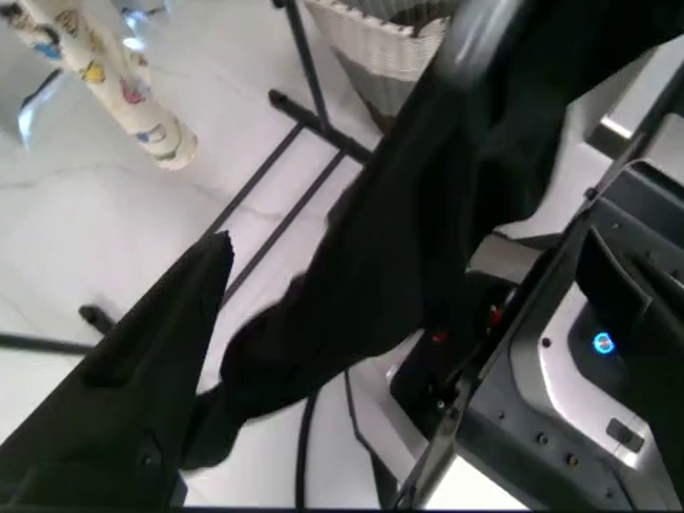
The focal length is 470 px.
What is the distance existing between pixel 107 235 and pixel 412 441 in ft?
2.985

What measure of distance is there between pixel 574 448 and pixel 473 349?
459 millimetres

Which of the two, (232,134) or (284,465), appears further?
(232,134)

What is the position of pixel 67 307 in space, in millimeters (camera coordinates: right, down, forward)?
(-665, 124, 1162)

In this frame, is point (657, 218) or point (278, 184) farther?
point (278, 184)

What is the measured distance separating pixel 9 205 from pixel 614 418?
56.53 inches

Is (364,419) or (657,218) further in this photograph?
(364,419)

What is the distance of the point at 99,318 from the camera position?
3.667 ft

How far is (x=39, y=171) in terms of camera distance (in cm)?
127.3

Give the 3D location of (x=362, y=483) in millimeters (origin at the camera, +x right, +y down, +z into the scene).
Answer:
(47, 485, 976)

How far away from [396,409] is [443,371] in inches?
4.18

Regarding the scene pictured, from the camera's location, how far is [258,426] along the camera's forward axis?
102.4 centimetres

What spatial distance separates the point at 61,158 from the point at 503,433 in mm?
1338

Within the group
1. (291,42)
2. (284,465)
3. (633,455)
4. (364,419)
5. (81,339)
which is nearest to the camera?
(633,455)

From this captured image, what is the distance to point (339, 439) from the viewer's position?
3.290 ft

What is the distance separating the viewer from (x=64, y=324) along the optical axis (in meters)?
1.149

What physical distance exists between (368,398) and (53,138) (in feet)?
3.682

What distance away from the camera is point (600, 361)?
343mm

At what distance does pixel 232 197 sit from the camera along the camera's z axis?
1196mm

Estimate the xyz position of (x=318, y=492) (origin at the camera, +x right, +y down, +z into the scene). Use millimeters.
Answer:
(-47, 501, 976)

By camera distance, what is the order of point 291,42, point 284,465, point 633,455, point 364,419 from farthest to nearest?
point 291,42
point 284,465
point 364,419
point 633,455

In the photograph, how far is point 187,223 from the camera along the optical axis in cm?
119.1

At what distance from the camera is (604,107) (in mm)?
1140
